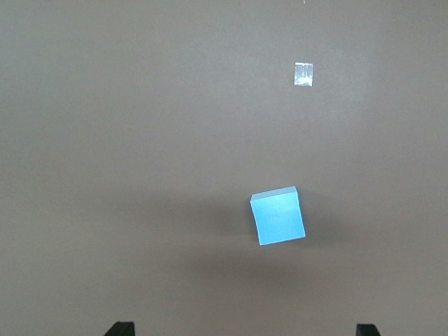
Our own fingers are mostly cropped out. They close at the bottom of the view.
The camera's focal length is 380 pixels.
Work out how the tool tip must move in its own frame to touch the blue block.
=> 19 mm to the right; 5 mm up; 320 mm forward
